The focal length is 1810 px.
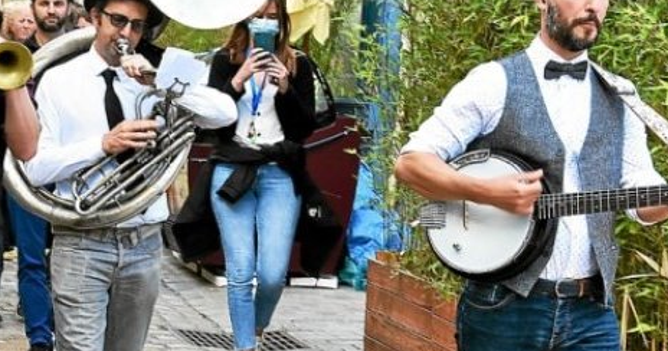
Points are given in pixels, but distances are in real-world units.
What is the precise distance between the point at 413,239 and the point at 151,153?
2.50 meters

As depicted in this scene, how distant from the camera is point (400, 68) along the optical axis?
799 centimetres

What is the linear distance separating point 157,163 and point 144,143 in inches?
4.5

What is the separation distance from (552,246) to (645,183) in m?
0.34

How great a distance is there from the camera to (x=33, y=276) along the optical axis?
832 centimetres

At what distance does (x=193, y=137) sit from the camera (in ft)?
19.6

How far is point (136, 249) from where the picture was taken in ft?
18.8

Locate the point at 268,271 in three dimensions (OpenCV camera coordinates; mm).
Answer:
(-293, 428, 8090)

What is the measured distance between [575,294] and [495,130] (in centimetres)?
45

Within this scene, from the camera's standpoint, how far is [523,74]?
452 centimetres

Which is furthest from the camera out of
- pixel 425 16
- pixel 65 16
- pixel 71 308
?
pixel 65 16

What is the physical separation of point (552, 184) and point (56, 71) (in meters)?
2.03

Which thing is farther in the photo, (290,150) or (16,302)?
(16,302)

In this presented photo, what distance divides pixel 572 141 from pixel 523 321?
0.46 meters

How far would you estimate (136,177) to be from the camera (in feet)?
18.7

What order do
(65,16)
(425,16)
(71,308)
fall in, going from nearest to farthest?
1. (71,308)
2. (425,16)
3. (65,16)

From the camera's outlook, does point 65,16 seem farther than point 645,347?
Yes

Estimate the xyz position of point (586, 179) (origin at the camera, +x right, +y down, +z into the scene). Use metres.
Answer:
(0.62, 0.01, 4.52)

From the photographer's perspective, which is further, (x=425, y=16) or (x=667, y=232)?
(x=425, y=16)

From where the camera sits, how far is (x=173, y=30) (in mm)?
12578

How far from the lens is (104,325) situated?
570 cm

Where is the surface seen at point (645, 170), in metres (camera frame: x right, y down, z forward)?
(0.79, -0.01, 4.65)

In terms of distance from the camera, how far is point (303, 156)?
818 cm
